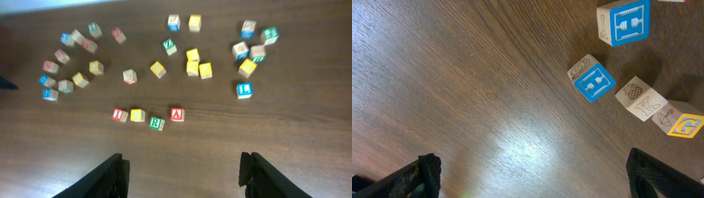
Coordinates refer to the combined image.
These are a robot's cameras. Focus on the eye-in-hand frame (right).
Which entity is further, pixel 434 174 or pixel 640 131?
pixel 640 131

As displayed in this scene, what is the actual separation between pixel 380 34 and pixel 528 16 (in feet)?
0.48

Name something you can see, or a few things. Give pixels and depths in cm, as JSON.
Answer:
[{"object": "blue-faced block", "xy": [592, 79], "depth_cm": 16.4}]

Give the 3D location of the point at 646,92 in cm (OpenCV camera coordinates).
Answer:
(11.4, -0.6, 17.1)

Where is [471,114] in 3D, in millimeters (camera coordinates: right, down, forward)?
(-70, 19, 221)

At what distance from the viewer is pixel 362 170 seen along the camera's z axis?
275 mm

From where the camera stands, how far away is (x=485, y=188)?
296mm

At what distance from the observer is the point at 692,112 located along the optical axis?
0.618ft

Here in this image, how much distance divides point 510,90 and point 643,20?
0.452 feet

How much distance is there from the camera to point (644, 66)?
189mm

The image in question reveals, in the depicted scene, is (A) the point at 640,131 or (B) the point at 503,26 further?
(A) the point at 640,131

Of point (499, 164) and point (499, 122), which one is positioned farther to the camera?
point (499, 164)

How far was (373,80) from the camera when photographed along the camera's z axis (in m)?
0.20

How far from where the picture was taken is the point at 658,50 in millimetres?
181

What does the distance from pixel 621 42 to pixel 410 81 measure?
218 millimetres

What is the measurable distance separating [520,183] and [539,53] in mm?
213

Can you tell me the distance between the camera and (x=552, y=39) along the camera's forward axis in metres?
0.17

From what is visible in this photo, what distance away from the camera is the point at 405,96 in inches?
8.22
